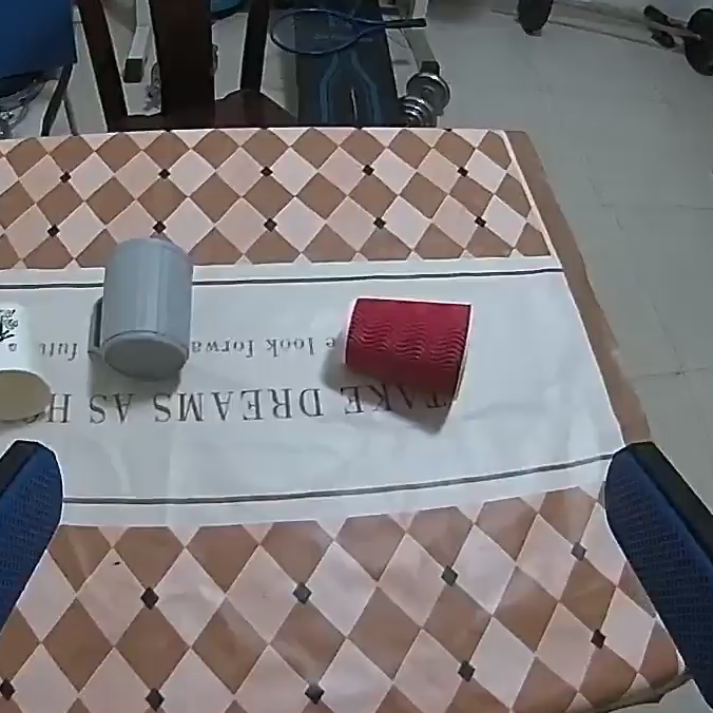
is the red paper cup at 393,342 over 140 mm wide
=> no
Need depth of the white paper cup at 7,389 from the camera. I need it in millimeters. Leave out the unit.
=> 510
